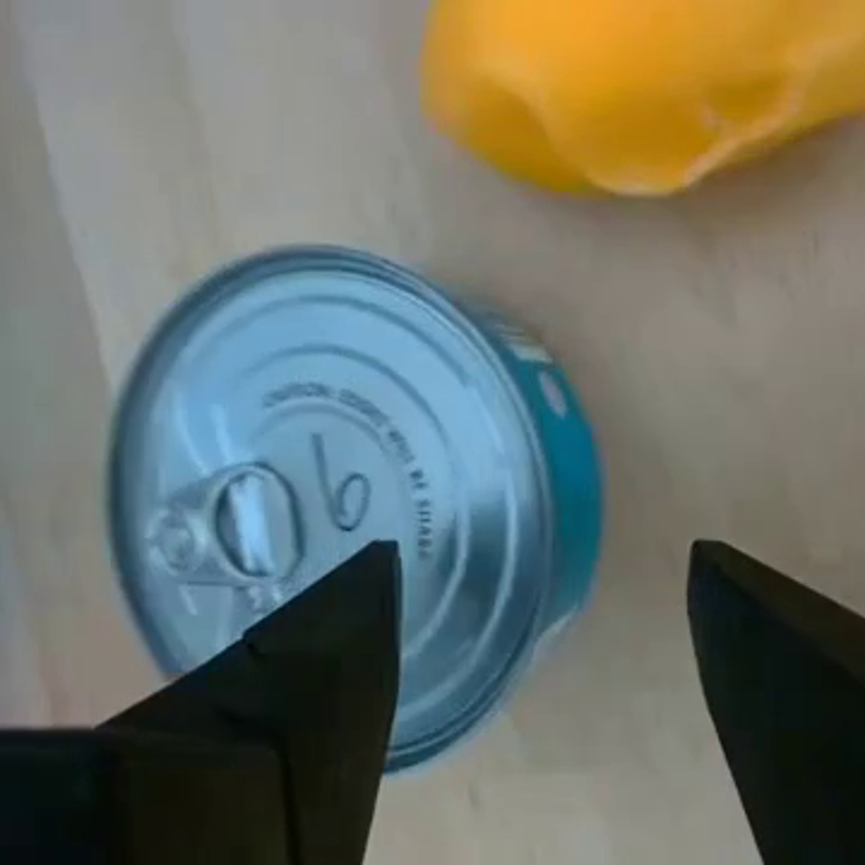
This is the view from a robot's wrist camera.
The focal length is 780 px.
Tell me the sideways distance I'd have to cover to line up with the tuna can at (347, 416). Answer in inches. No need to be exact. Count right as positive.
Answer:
-1
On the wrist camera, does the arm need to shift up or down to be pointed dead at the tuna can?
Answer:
up
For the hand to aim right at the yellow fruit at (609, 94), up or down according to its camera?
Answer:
up
